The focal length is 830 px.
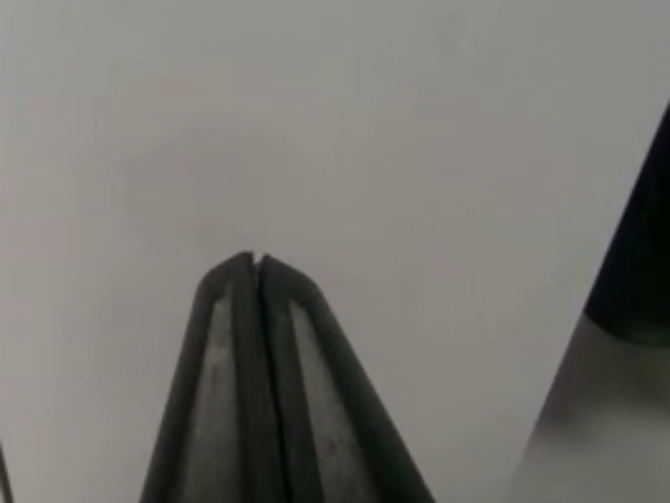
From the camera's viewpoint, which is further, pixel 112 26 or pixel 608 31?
pixel 608 31

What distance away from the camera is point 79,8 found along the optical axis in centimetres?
22.7

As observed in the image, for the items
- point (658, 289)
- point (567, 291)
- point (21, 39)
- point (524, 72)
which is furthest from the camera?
point (658, 289)

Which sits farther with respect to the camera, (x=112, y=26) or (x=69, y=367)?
(x=69, y=367)

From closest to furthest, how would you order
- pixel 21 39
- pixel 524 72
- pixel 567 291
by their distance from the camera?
pixel 21 39 → pixel 524 72 → pixel 567 291

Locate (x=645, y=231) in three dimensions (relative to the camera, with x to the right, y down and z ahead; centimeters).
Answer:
(18.0, -1.1, 53.2)

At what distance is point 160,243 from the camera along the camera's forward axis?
0.28 m

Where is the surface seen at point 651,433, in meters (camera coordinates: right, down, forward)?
(0.256, 0.152, 0.728)

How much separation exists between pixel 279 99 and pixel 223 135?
0.068ft

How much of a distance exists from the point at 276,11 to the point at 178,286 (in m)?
0.10

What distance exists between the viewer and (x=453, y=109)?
29.2 centimetres

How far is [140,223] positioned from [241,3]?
0.08 meters

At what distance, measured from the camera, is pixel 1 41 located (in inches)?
8.79

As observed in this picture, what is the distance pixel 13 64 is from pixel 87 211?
0.06 metres

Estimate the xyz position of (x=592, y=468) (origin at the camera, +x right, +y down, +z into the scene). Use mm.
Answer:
(201, 174, 690)

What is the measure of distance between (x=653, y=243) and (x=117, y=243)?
35.8 cm

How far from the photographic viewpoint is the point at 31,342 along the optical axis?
28.8 cm

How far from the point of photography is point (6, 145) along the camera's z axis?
24.1cm

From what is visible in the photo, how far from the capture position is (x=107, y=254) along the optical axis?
0.28 metres

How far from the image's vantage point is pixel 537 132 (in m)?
0.31

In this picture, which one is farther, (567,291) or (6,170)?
(567,291)

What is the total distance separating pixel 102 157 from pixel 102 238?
0.103 ft

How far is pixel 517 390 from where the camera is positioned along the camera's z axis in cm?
39.8
